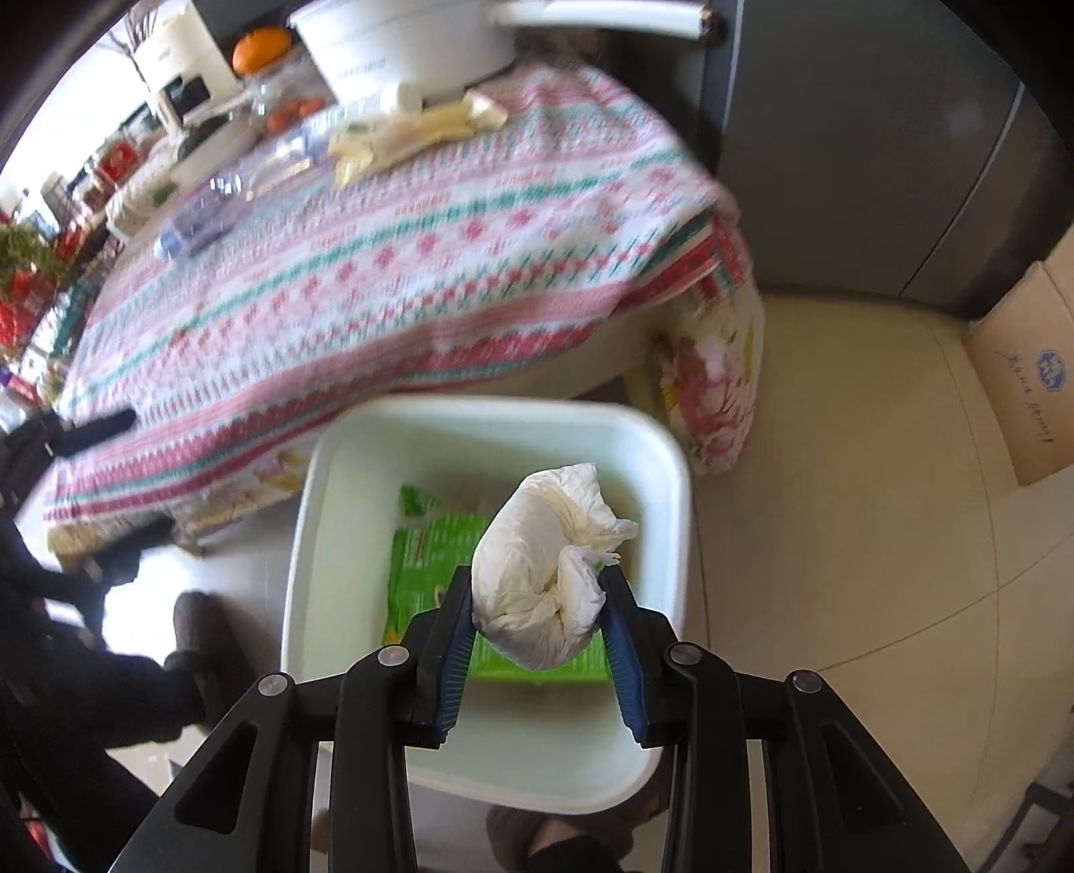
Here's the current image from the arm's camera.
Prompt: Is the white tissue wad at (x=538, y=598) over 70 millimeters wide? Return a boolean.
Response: false

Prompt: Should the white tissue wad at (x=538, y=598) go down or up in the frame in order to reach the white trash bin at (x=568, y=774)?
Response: down

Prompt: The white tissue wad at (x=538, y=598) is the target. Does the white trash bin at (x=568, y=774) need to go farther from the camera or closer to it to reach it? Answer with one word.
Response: closer

